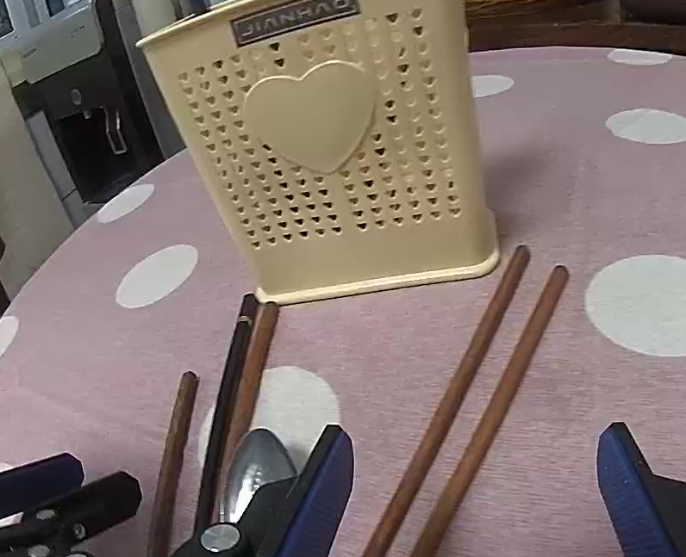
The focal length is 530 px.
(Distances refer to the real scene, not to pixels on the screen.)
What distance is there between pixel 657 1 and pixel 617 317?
1.968ft

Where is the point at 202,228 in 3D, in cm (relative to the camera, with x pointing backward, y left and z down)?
(-40.1, 11.0, -3.8)

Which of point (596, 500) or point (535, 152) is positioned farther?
point (535, 152)

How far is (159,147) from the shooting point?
3.090ft

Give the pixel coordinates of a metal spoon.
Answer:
(255, 485)

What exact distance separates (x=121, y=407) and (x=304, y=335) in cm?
11.1

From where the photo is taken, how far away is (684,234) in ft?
0.76

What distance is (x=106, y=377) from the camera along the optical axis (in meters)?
0.29

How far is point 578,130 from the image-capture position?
0.36 metres

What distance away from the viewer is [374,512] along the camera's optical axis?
0.17m

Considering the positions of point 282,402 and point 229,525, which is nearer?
point 229,525

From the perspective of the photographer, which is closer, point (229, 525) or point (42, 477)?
point (229, 525)

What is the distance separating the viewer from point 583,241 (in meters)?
0.25

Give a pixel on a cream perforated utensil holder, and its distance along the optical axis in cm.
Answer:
[324, 149], 22.6 cm

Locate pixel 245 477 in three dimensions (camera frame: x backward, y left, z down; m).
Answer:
(-0.180, 0.038, 0.070)

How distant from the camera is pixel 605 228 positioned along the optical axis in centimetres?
25.6

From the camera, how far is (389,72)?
0.20 meters

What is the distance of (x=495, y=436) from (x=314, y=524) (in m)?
0.11

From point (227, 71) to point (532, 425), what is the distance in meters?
0.19
